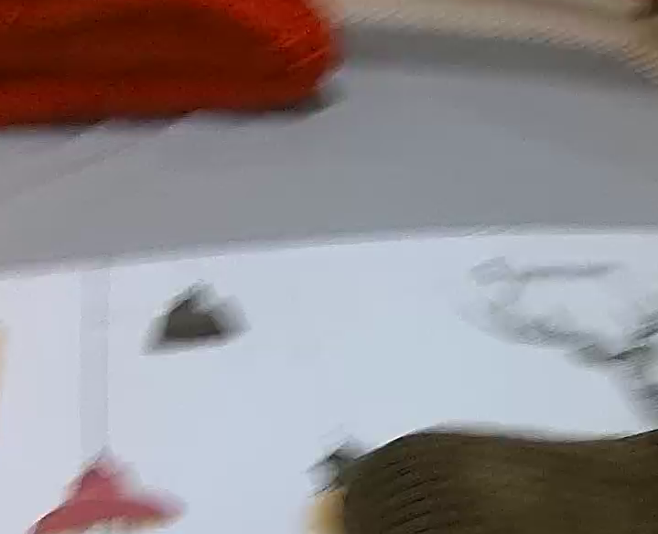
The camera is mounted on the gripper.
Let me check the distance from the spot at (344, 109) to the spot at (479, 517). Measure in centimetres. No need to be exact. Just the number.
69
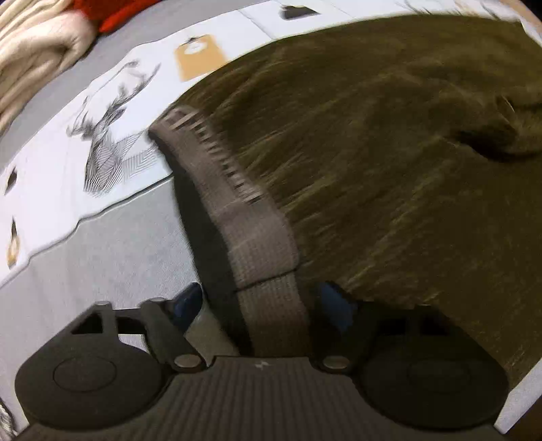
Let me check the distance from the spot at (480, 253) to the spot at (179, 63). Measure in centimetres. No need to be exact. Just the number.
38
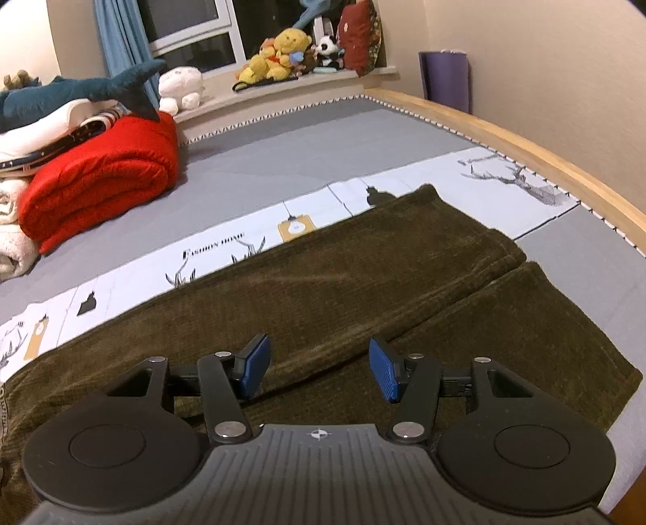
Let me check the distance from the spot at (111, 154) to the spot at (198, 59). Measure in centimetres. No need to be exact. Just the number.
155
